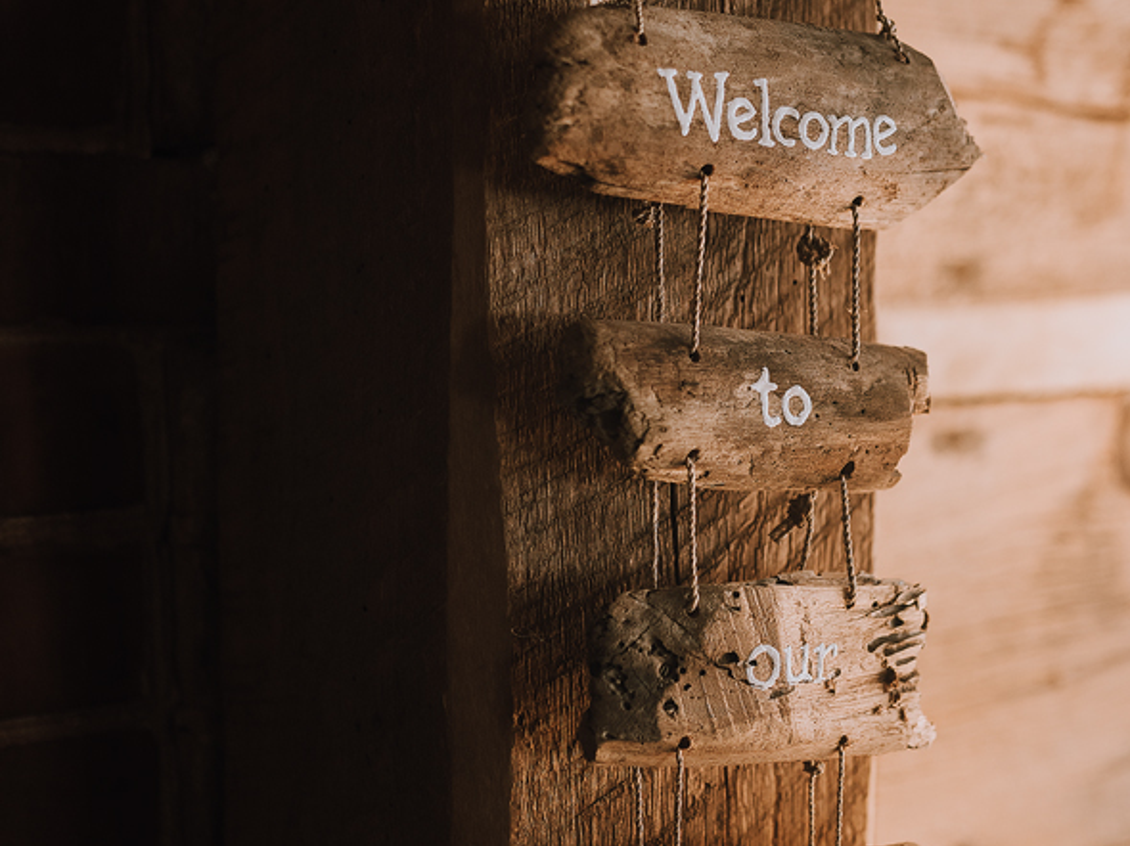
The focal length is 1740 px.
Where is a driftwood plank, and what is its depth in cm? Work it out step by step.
Position in the image: (745, 115)
Edges: (539, 89), (975, 146)
Span in the image = √((975 − 539)² + (146 − 89)²) = 440 px
Physical span ≈ 19.3 cm
Depth = focal length × physical span / span in the image = 1740 × 19.3 / 440 = 76.3 cm
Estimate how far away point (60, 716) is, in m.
0.98
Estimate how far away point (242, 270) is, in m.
0.99
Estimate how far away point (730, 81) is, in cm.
75.5
